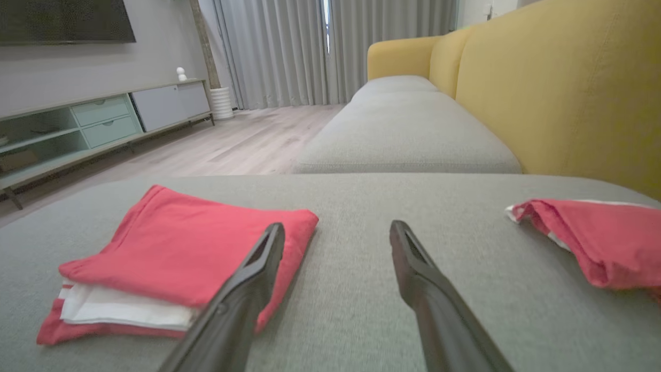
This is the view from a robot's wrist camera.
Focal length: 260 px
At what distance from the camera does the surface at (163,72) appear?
2.81 meters

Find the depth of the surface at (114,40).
2.23 meters

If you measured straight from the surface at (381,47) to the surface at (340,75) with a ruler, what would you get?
1.08 meters

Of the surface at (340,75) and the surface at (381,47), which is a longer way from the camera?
The surface at (340,75)

